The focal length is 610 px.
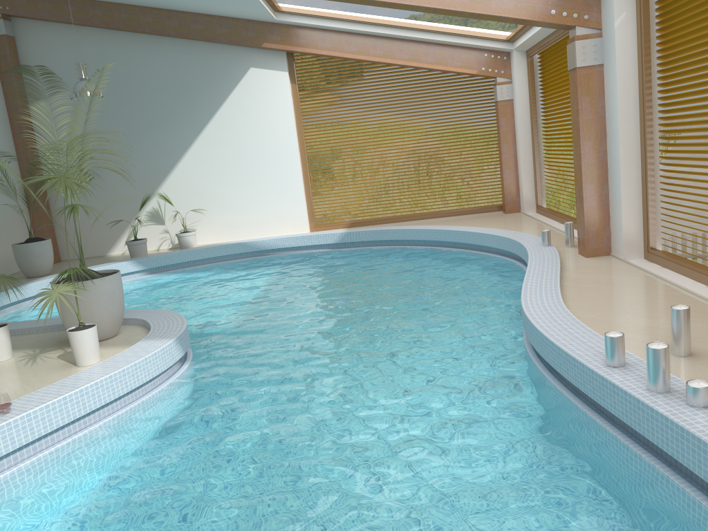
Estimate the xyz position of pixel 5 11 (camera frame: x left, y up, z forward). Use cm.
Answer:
(680, 496, 1196)

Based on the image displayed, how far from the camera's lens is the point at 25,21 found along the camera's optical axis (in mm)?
12289

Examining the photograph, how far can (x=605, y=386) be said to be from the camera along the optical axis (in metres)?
3.64

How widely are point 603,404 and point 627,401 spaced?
0.29 meters

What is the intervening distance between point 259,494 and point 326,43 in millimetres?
10001

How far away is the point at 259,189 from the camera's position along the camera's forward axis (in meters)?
12.7

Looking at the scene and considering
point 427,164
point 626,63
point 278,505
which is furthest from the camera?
point 427,164

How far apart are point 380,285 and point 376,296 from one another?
618mm

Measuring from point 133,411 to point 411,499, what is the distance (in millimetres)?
2666

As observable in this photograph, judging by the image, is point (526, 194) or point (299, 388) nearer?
point (299, 388)

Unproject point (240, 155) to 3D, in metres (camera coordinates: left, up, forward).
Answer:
(2.32, 2.26, 12.57)

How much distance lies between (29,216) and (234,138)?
4.57 metres

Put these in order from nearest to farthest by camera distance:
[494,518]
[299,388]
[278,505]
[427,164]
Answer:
[494,518], [278,505], [299,388], [427,164]

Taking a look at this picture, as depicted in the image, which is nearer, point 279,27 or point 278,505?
point 278,505

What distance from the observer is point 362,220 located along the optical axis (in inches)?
520

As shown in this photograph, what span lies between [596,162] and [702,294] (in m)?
2.32

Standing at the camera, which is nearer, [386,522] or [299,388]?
[386,522]

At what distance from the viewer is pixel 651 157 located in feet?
21.5

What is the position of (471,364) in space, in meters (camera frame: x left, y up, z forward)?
(-0.97, -0.81, 5.02)

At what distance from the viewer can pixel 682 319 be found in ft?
13.0

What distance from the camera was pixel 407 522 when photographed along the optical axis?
119 inches

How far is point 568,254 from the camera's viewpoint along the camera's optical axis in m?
7.61

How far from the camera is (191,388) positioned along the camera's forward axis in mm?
5237
